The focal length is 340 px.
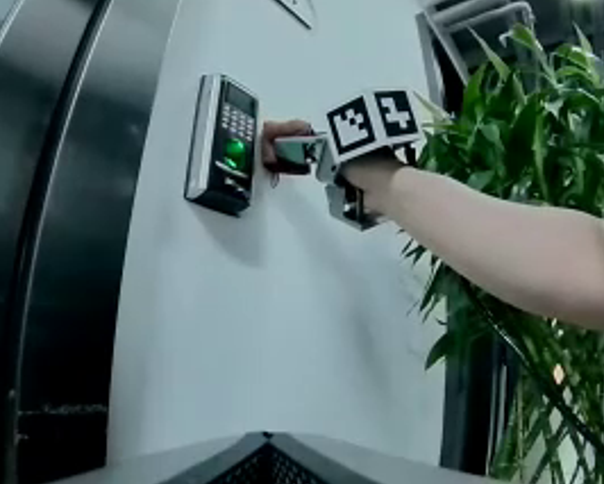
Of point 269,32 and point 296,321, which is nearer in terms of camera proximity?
point 296,321

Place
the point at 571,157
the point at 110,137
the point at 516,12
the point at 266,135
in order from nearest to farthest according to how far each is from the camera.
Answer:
the point at 110,137, the point at 266,135, the point at 571,157, the point at 516,12

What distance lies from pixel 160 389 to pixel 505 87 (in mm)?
805

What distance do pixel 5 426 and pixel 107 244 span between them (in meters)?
0.186

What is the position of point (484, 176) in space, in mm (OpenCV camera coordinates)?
(331, -122, 590)

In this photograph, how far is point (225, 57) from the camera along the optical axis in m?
0.495

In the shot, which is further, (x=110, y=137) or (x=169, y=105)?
(x=169, y=105)

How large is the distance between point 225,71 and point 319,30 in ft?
1.225

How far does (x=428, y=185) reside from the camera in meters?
0.357

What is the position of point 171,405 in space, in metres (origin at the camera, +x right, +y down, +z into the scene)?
(-0.143, 0.181, 0.336)

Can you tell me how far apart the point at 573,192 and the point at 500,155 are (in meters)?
0.163

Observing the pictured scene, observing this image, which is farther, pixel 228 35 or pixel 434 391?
pixel 434 391

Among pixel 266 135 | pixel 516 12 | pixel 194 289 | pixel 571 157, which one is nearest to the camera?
pixel 194 289

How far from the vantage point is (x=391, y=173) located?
1.243 ft

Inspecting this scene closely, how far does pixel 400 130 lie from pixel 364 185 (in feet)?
0.244

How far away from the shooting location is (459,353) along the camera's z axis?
735 millimetres

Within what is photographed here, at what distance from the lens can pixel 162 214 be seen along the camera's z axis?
37.6cm

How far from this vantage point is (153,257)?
0.357 metres

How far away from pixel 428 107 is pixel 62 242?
81.2 centimetres

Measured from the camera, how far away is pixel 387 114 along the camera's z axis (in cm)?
35.4

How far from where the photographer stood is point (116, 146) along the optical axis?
0.307 meters

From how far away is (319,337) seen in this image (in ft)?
1.828

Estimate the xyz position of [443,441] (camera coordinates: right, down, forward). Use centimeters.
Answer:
(51.8, 69.8, 106.5)
